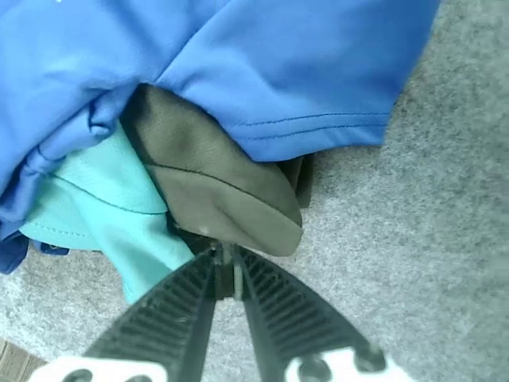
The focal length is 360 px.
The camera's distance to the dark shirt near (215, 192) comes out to 5.8 in.
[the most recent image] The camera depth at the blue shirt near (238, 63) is 5.2 in.
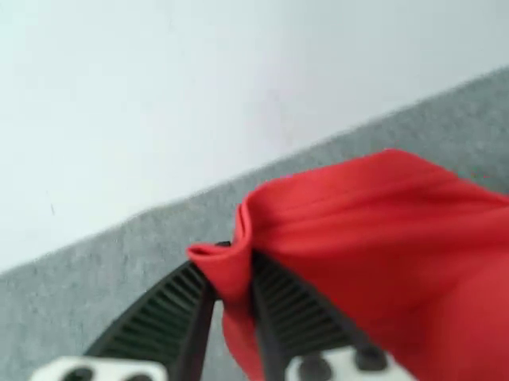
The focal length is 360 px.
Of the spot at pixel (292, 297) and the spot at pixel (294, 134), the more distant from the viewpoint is the spot at pixel (294, 134).
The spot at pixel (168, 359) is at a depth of 3.2 in.
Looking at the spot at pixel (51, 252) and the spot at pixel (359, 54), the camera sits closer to the spot at pixel (359, 54).
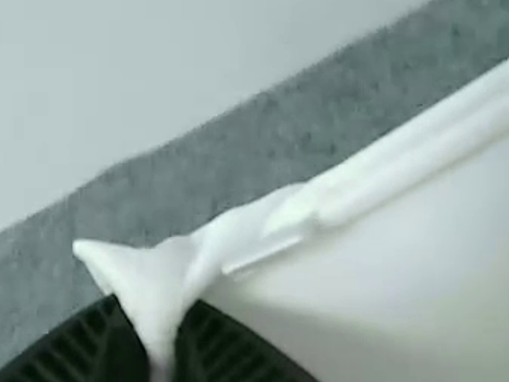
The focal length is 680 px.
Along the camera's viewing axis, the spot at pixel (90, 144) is 13.7 in out.
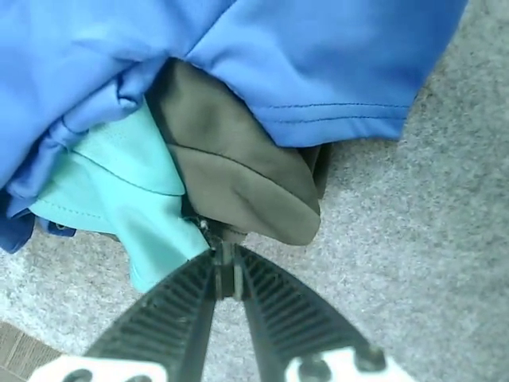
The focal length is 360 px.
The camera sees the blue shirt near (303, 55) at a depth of 5.5 in.
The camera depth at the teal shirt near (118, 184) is 5.3 in.
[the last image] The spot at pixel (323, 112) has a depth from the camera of 5.9 in.
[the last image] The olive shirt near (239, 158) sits 5.5 in from the camera.
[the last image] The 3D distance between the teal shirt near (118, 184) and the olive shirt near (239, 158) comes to 1.8 in.
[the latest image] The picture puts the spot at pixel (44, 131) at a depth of 4.5 in.
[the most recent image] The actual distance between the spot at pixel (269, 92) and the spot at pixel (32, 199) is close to 4.4 in.
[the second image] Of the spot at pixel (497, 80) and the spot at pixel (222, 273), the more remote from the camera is the spot at pixel (497, 80).
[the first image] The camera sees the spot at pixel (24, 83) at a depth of 4.2 in.
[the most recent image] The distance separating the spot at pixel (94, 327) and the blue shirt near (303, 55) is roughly 8.2 in.
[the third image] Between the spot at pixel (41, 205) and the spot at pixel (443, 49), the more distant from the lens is the spot at pixel (41, 205).
